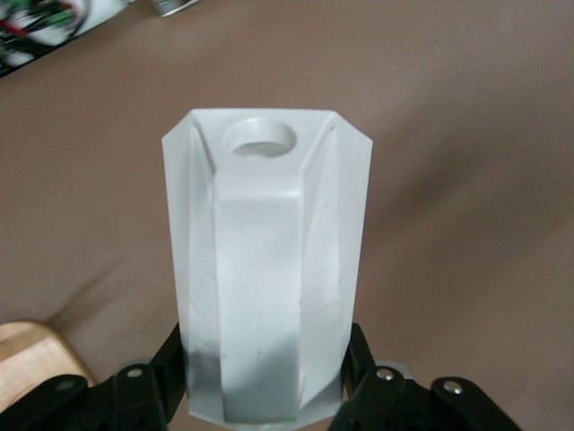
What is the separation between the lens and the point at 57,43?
50.3 centimetres

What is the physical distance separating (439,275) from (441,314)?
6.3 cm

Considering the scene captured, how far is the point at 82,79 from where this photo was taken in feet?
1.655

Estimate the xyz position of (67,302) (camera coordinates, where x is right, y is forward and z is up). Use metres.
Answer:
(-0.307, 0.477, -0.114)

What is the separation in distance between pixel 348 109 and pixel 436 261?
28.4 centimetres

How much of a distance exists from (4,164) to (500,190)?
76.2 cm

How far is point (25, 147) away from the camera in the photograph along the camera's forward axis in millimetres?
486

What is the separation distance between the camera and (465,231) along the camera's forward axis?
570 mm

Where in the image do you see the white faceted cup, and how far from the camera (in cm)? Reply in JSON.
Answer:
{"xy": [270, 279], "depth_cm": 9.8}

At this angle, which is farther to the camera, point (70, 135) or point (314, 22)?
point (314, 22)

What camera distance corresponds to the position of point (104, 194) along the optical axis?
0.495m

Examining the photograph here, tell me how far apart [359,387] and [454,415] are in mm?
27

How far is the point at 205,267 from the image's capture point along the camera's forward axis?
10.2 centimetres

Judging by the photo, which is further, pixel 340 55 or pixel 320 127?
pixel 340 55

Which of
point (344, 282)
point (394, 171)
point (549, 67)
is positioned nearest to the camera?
point (344, 282)

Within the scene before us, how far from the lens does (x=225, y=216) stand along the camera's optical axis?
9.1cm

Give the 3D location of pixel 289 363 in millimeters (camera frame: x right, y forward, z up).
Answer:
(0, 107, -44)

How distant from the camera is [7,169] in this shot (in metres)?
0.480
